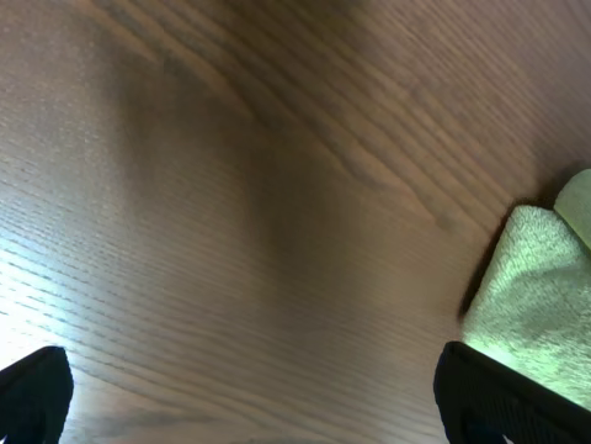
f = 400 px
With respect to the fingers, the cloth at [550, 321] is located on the right.
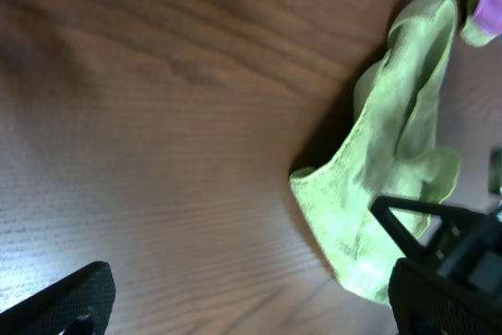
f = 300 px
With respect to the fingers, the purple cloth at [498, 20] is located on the right.
